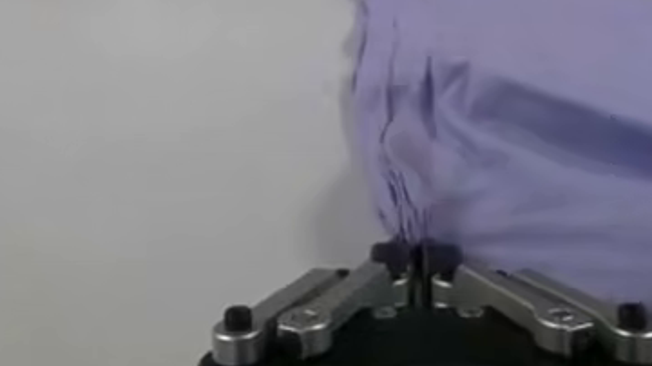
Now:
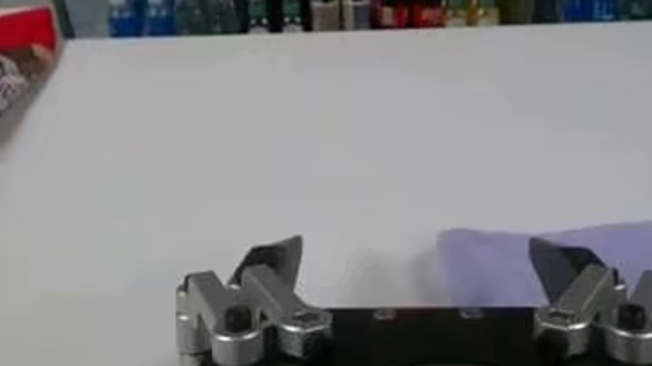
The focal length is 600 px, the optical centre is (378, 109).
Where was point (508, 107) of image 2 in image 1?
out of view
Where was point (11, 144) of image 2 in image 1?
out of view
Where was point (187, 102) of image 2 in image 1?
out of view
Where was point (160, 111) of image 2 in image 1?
out of view
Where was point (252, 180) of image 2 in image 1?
out of view
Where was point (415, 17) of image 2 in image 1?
out of view
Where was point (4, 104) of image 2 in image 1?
out of view
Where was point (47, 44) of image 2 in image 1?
out of view
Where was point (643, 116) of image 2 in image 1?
out of view
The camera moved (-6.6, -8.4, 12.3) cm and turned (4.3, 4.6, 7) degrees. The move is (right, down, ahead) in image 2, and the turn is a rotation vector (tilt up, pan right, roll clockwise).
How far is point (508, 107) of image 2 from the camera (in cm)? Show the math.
In image 1: out of view, so can't triangulate
Depth by eye ~ 38.7 cm
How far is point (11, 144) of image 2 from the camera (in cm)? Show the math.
In image 1: out of view, so can't triangulate
Depth by eye ~ 35.1 cm
